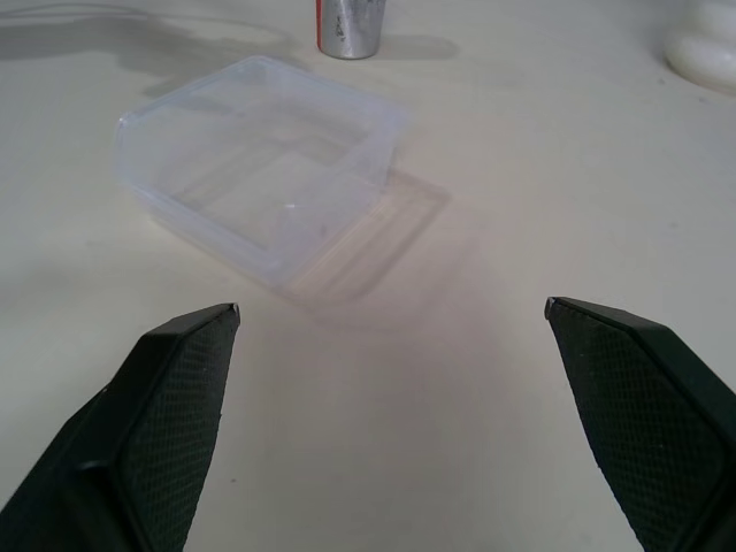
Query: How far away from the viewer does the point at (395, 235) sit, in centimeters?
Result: Roughly 23.9cm.
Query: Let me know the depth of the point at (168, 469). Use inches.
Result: Roughly 2.6in.
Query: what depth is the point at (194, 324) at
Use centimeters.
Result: Roughly 8.2cm.
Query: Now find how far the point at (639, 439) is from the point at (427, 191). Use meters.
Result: Roughly 0.206m.
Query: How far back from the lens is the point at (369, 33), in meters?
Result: Roughly 0.366m.
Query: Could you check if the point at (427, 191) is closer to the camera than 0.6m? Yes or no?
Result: Yes.
